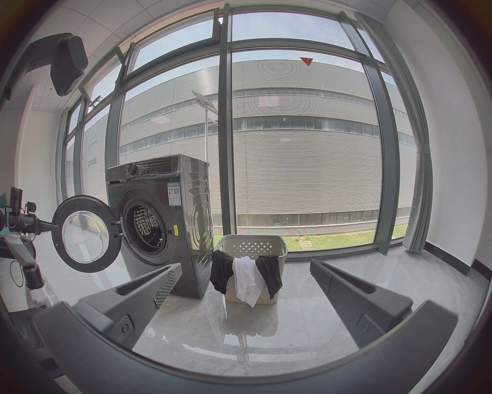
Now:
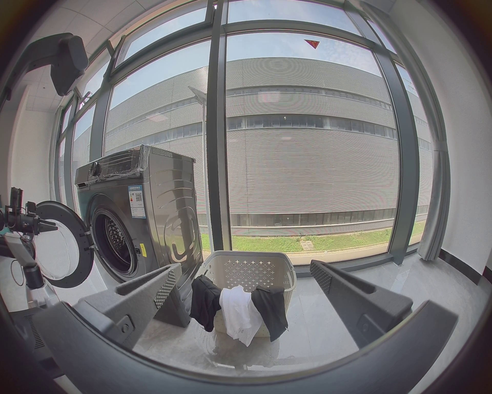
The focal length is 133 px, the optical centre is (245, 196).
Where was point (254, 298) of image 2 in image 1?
[258, 262]
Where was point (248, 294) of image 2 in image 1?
[253, 260]
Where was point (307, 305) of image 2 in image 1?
[300, 282]
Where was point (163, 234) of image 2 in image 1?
[190, 219]
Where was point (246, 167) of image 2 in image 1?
[246, 168]
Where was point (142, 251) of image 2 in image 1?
[174, 231]
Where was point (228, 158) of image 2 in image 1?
[233, 160]
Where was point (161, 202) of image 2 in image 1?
[190, 195]
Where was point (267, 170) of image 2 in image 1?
[266, 172]
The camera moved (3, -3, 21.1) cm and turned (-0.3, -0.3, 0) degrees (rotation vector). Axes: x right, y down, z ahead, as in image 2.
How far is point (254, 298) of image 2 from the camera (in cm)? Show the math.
In image 1: (258, 262)
Lens distortion: too large to triangulate
Depth ≈ 37.4 cm
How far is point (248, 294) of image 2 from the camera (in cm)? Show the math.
In image 1: (253, 260)
Lens distortion: too large to triangulate
Depth ≈ 39.4 cm
